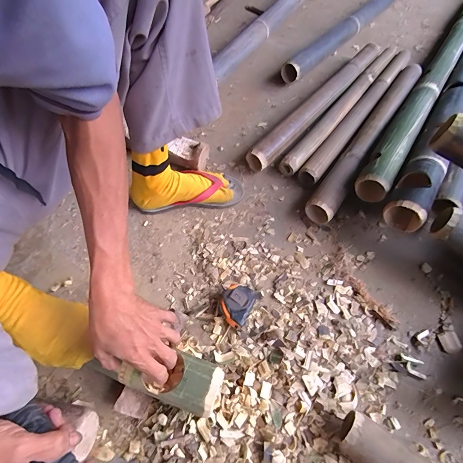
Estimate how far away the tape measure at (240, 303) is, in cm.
52.7
